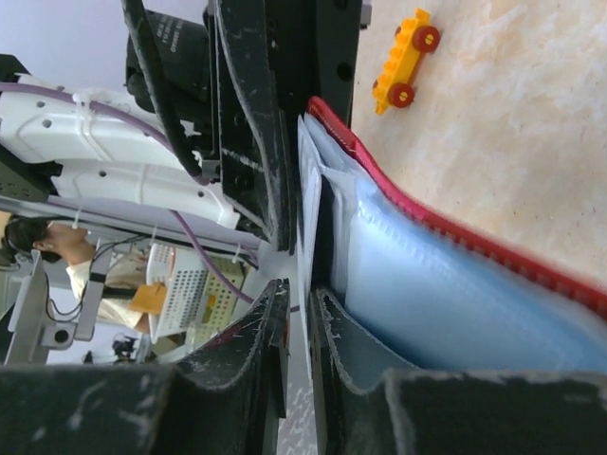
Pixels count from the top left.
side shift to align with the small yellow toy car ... 12.5 centimetres right
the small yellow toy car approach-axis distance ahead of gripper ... 36.7 centimetres
